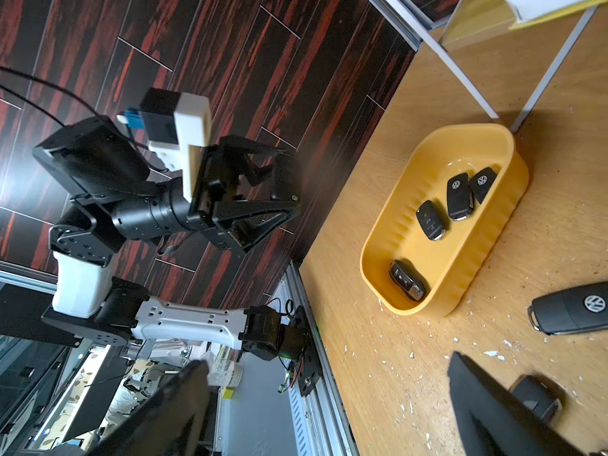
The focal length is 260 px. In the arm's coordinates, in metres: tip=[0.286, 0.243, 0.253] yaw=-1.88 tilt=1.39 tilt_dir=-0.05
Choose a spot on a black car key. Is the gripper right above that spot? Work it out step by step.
Black car key: at (588, 307)
Going straight down, the gripper lands at: (586, 441)
Error right in the picture ~ 0.054 m
Error up in the picture ~ 0.075 m
Picture right, in the arm's axes = (cos(yaw), sin(yaw)) = (cos(-1.88), sin(-1.88)) = (-0.304, -0.953)
Picture up, in the arm's axes = (-sin(yaw), cos(yaw)) = (0.953, -0.304)
Move = error right * picture right + error up * picture up = 0.054 * (-0.304, -0.953) + 0.075 * (0.953, -0.304) = (0.055, -0.074) m
New position = tip + move = (0.286, 0.243) + (0.055, -0.074) = (0.341, 0.169) m
Distance to move = sqrt(0.055**2 + (-0.074)**2) = 0.092 m
Lined up (within 0.02 m)? 0.092 >= 0.02, so no
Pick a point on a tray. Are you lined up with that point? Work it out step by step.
Tray: at (458, 149)
Going straight down, the gripper lands at: (586, 441)
Error right in the picture ~ 0.044 m (measured in the arm's xy plane; from this camera angle, the point appears left of the landing spot)
Error up in the picture ~ 0.319 m
Picture right, in the arm's axes = (cos(yaw), sin(yaw)) = (cos(-1.88), sin(-1.88)) = (-0.304, -0.953)
Picture up, in the arm's axes = (-sin(yaw), cos(yaw)) = (0.953, -0.304)
Move = error right * picture right + error up * picture up = 0.044 * (-0.304, -0.953) + 0.319 * (0.953, -0.304) = (0.291, -0.139) m
New position = tip + move = (0.286, 0.243) + (0.291, -0.139) = (0.577, 0.104) m
Distance to move = sqrt(0.291**2 + (-0.139)**2) = 0.322 m
Lined up (within 0.02 m)? 0.322 >= 0.02, so no
